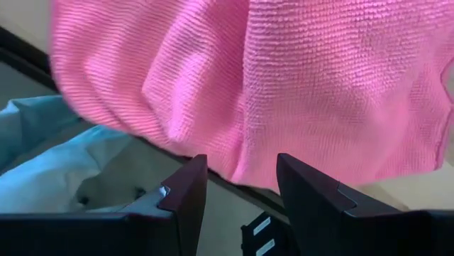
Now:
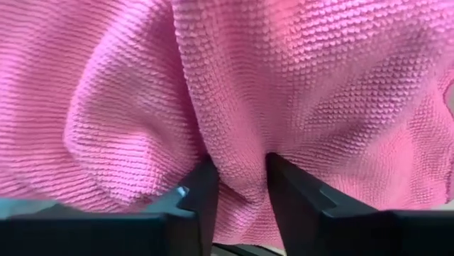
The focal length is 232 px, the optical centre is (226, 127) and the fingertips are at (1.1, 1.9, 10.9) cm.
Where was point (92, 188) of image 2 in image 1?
[156, 125]
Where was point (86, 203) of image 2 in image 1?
[152, 135]
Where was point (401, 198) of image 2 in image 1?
[391, 161]
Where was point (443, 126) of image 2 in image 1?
[435, 100]
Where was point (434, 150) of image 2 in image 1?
[427, 120]
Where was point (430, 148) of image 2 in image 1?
[424, 119]
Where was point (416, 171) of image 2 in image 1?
[410, 138]
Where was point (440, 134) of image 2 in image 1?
[433, 106]
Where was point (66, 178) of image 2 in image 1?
[142, 116]
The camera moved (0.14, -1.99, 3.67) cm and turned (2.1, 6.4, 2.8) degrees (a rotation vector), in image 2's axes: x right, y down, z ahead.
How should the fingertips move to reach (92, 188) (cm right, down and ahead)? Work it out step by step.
In image 1: (156, 125)
Lens distortion: small
Corrected for the turn = (156, 125) rotated by (-2.1, -6.4, -2.8) degrees = (127, 138)
Disparity in y = 138 − 188 = -50 px
Pixels from centre = 138 − 127 = 11 px
Depth = (focal length × move down − pixels from centre × move ahead) / disparity = (232 × (-1.99) − 11 × 3.67) / (-50) = (-461.68 − 40.37) / (-50) = -502.05 / (-50) = 10.0 cm
Right of the camera = (x − centre x) × depth / focal length = (92 − 226) × 10.0 / 232 = -5.8 cm
Down from the camera = (y − centre y) × depth / focal length = (188 − 127) × 10.0 / 232 = 2.6 cm
Offset = (right, down, depth) − fingertips = (-5.8, 2.6, 10.0) − (1.1, 1.9, 10.9) = (-6.9, 0.7, -0.9) cm
Between the fingers? no
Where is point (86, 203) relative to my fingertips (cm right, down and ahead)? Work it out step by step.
In image 1: (152, 135)
Lens distortion: small
Corrected for the turn = (152, 135) rotated by (-2.1, -6.4, -2.8) degrees = (123, 148)
Disparity in y = 148 − 203 = -55 px
Pixels from centre = 148 − 127 = 21 px
Depth = (focal length × move down − pixels from centre × move ahead) / disparity = (232 × (-1.99) − 21 × 3.67) / (-55) = (-461.68 − 77.07) / (-55) = -538.75 / (-55) = 9.8 cm
Right of the camera = (x − centre x) × depth / focal length = (86 − 226) × 9.8 / 232 = -5.9 cm
Down from the camera = (y − centre y) × depth / focal length = (203 − 127) × 9.8 / 232 = 3.2 cm
Offset = (right, down, depth) − fingertips = (-5.9, 3.2, 9.8) − (1.1, 1.9, 10.9) = (-7.0, 1.3, -1.1) cm
Between the fingers? no
